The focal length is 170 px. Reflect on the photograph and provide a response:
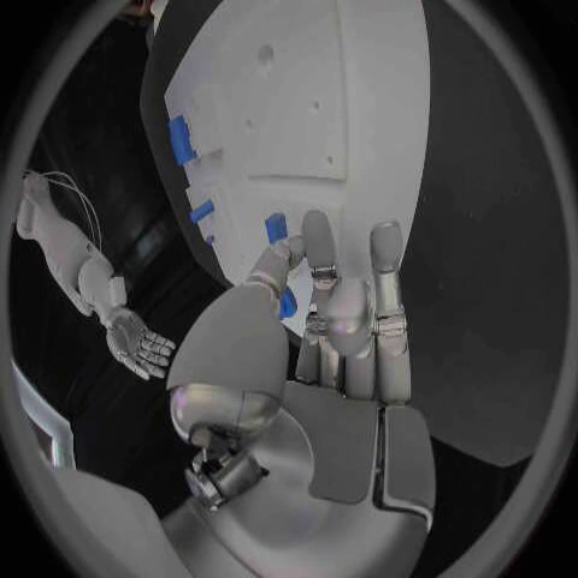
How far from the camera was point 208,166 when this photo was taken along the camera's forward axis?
0.666 feet

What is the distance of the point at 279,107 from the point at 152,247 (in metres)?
1.32

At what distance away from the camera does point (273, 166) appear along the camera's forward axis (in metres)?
0.13

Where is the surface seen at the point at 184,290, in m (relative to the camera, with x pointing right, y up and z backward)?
(-0.825, -0.013, -1.126)

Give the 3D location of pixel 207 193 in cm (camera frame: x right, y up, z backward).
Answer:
(-13.5, 12.4, -23.0)

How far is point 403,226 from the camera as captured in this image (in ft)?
0.31

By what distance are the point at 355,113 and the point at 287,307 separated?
7.82 inches

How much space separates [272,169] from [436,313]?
0.18 meters

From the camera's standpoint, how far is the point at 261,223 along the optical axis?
185 mm

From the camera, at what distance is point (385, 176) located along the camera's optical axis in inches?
3.33

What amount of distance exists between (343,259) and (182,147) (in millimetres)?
264

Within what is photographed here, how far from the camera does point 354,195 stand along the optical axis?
0.348 ft

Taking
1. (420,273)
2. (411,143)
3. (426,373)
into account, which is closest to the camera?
(411,143)

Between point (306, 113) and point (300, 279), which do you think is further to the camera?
point (300, 279)

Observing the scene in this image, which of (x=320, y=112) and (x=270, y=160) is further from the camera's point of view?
(x=270, y=160)

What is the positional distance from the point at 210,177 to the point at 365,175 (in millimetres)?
229

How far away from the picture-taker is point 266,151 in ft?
0.41

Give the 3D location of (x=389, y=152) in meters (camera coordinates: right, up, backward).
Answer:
(0.059, 0.066, -0.075)

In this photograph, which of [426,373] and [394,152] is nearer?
[394,152]

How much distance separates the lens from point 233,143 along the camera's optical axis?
0.480ft

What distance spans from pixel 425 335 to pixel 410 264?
0.222 ft

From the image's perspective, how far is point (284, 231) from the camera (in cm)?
15.8

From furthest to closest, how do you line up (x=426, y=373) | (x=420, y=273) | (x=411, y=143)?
1. (x=426, y=373)
2. (x=420, y=273)
3. (x=411, y=143)
